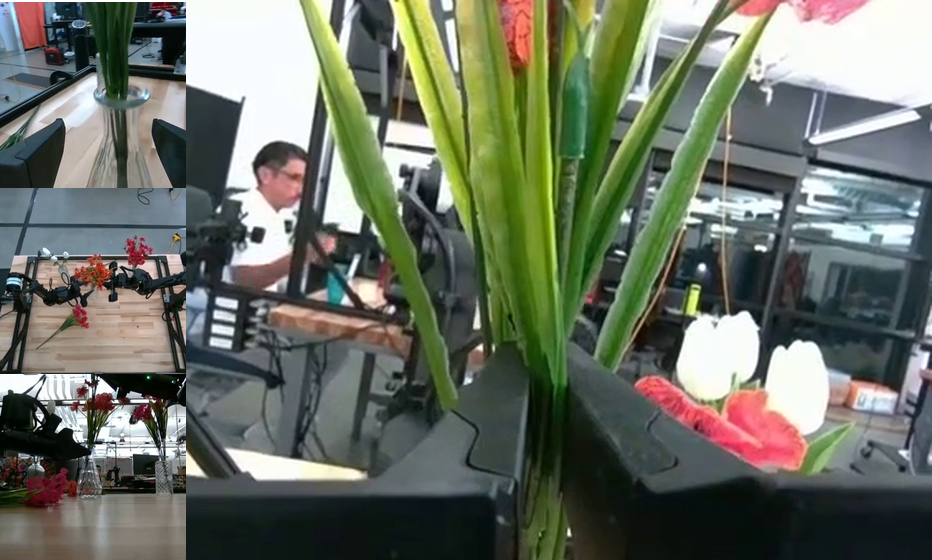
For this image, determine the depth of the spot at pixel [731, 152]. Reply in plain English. Roughly 15.6 feet from the viewpoint.
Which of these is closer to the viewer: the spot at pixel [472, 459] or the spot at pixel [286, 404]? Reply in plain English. The spot at pixel [472, 459] sits closer.
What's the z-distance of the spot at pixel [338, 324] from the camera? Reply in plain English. Looks like 4.8 feet.
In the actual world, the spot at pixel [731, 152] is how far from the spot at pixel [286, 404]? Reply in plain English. About 13.8 feet apart.
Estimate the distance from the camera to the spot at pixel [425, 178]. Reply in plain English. Estimated at 1.3 feet.
